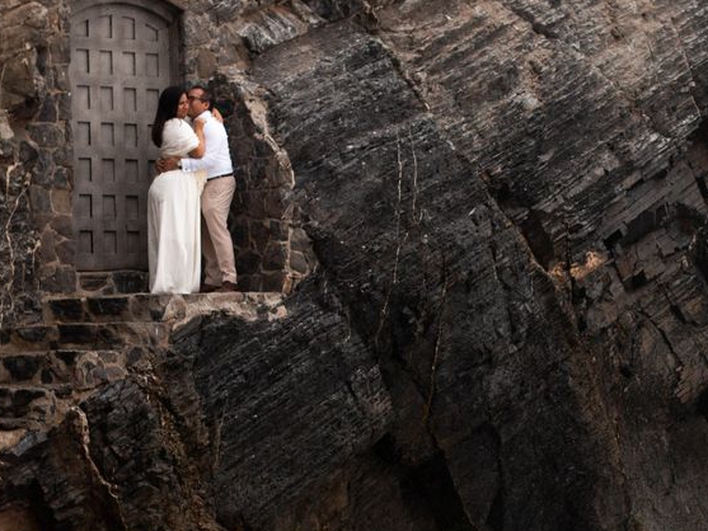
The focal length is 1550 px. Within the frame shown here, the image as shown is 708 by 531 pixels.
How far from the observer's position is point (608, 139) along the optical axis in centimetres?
1549

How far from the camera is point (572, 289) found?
15263 mm

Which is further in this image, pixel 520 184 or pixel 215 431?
pixel 520 184

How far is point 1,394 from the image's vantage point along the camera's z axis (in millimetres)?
11630

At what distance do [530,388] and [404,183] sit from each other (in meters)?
2.32

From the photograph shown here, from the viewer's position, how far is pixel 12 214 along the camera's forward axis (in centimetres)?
1269

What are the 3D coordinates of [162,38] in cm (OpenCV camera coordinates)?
(-174, -206, 1404)

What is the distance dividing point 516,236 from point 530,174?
66cm

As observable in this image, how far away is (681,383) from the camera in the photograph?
53.7 ft

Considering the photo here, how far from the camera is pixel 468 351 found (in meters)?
14.2

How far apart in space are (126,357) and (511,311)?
13.7 ft

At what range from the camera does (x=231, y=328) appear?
41.2 ft

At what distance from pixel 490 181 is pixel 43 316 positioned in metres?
4.48

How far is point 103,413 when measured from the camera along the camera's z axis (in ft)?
38.1

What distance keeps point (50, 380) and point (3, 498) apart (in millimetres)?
1035

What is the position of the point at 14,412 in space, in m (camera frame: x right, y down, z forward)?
(-2.53, 1.10, 11.56)

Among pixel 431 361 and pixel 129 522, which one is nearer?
pixel 129 522

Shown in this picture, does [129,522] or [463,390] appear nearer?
[129,522]

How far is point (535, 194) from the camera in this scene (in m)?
14.9

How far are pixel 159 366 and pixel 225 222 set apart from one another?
6.42 feet

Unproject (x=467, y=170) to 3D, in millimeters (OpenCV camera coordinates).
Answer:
(1057, -885, 14477)
